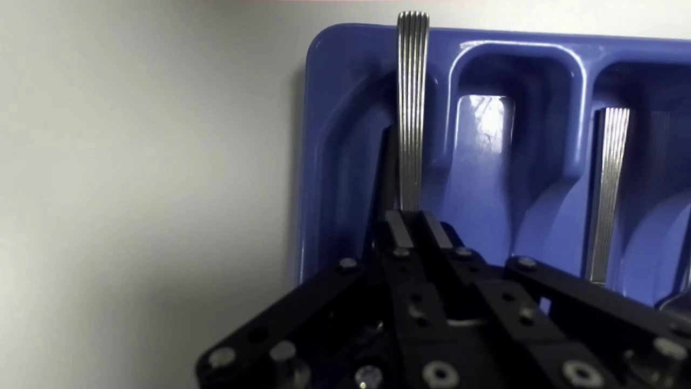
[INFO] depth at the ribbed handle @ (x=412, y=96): 0.16 metres
